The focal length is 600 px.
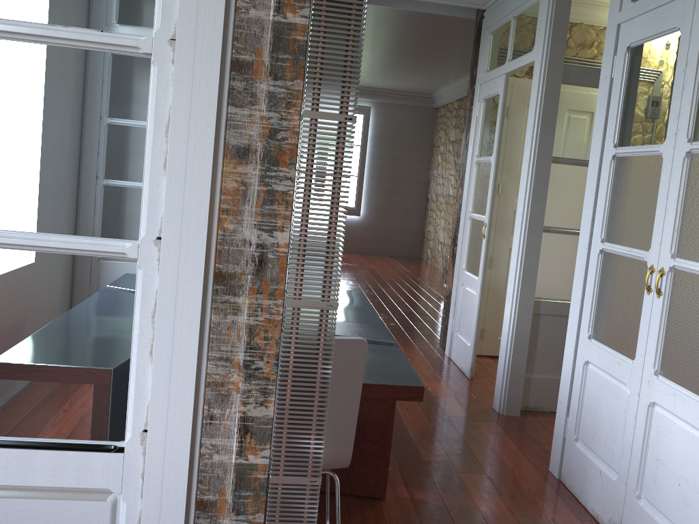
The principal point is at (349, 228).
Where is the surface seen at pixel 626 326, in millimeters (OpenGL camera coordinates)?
(1162, -412, -2536)

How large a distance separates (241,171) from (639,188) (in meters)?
1.91

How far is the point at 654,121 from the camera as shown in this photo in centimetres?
247

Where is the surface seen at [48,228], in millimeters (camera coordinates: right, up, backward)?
(-637, 0, -1278)

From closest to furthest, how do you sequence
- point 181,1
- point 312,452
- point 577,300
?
point 181,1 → point 312,452 → point 577,300

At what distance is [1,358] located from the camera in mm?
1293

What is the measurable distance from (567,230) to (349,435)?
2.47 metres

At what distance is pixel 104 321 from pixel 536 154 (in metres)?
2.89

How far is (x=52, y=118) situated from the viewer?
4.13 feet

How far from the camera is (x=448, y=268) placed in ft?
17.0

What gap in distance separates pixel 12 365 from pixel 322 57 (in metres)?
0.93

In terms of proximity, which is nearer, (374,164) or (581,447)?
(581,447)

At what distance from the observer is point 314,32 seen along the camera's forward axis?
1240 millimetres

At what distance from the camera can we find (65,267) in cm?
129

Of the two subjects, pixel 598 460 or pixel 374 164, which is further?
pixel 374 164

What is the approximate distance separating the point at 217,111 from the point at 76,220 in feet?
1.24

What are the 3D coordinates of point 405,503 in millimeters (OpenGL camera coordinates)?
(239, -1181, -2595)

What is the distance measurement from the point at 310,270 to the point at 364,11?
558 millimetres

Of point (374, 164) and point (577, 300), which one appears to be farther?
point (374, 164)

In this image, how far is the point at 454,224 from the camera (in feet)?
16.8

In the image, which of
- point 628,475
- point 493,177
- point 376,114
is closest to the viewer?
point 628,475

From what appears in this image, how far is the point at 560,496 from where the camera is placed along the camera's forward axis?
9.15ft

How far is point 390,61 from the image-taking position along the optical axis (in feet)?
27.2
